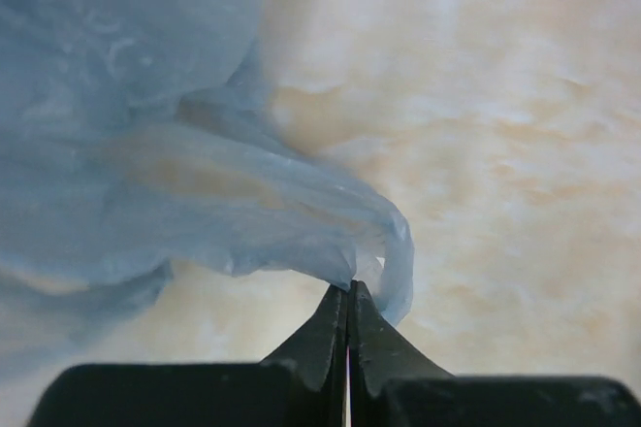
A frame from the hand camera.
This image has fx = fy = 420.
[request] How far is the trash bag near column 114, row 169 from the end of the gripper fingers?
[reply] The fingertips are 10.4 cm from the trash bag.
